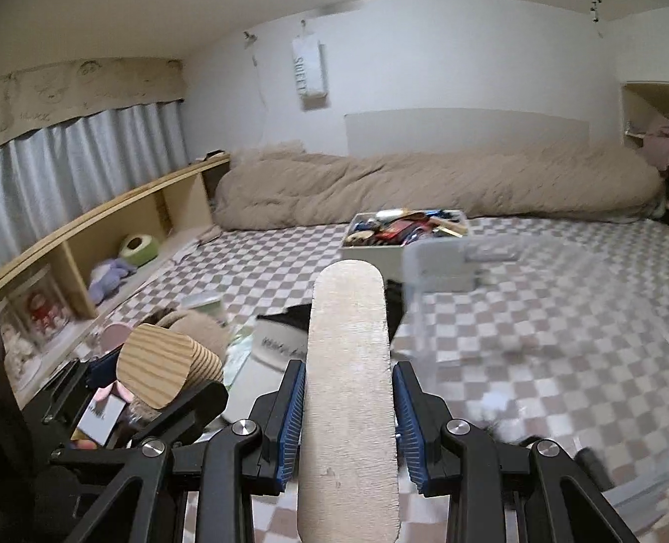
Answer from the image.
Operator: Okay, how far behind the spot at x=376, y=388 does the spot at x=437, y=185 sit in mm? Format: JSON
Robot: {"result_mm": 913}
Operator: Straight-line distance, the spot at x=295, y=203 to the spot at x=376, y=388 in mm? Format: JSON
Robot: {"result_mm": 1115}
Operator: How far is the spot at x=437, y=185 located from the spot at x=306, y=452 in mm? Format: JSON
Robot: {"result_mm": 1062}
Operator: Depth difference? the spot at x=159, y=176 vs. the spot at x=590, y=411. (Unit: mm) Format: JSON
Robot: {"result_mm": 970}
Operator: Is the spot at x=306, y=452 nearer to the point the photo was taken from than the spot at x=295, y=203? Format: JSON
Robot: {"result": true}
